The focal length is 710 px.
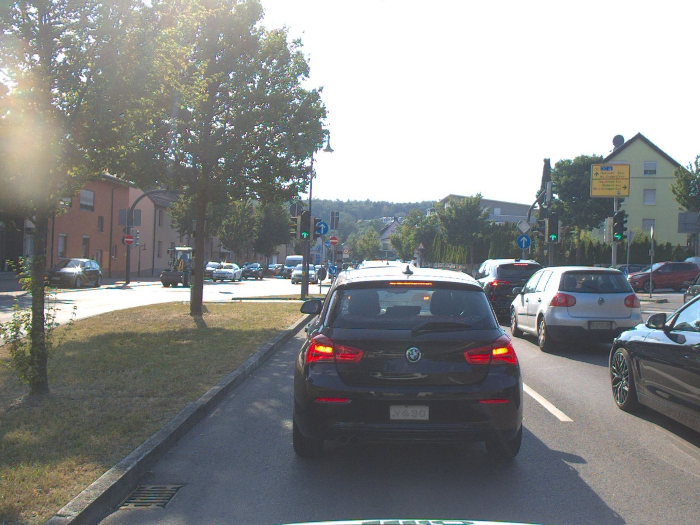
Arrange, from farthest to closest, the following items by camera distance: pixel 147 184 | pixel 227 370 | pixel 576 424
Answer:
pixel 147 184, pixel 227 370, pixel 576 424

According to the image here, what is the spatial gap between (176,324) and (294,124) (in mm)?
5127

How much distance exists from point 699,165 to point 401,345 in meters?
59.7

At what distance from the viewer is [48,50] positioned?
5668mm

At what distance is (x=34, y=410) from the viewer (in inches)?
257

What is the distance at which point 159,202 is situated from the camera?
6282cm

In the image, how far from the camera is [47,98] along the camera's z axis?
613 centimetres

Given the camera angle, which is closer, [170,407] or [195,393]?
[170,407]

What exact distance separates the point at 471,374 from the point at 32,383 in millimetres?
4458

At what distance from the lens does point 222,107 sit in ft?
54.9

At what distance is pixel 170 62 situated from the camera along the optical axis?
638 cm

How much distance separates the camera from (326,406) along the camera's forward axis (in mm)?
4842

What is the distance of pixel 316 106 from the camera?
654 inches

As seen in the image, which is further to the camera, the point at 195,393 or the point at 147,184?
the point at 147,184

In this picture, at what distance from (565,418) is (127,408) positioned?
4.23 meters

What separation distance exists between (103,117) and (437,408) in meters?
4.19

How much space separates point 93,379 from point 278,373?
254 centimetres

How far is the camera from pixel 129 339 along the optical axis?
1261cm

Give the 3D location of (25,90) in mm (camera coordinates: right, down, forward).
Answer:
(-3129, -1582, 6943)

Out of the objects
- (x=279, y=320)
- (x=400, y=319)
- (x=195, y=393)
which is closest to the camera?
(x=400, y=319)

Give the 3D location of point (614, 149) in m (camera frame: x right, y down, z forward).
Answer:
(26.19, -10.65, 69.00)

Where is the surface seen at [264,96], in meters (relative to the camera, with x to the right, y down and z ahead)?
(-2.07, -3.87, 17.29)

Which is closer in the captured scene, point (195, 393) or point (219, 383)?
point (195, 393)
